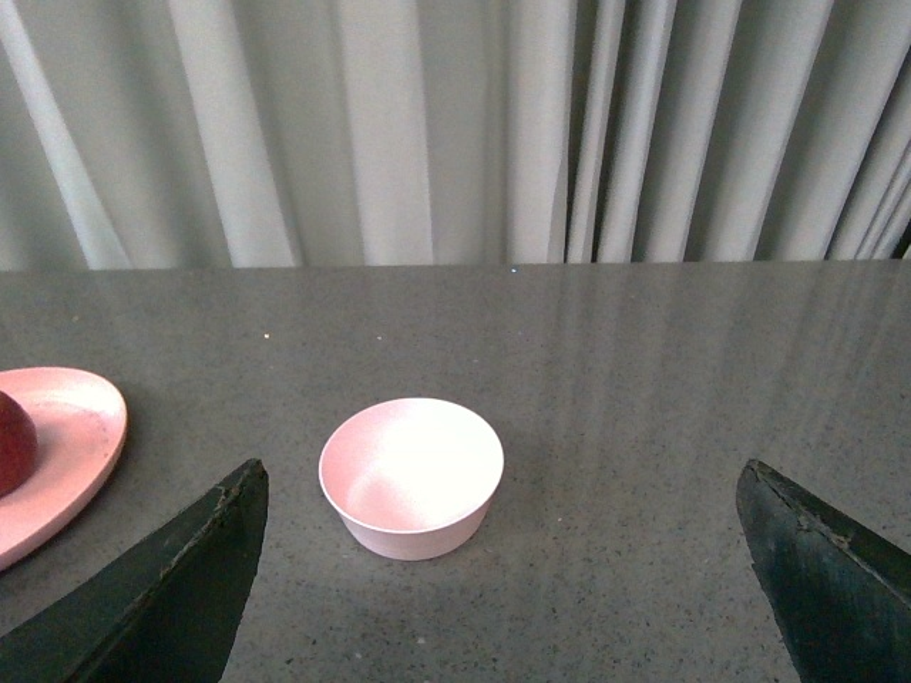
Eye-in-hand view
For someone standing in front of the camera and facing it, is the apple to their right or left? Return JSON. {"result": "right"}
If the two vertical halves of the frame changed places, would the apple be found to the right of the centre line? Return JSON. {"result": "yes"}
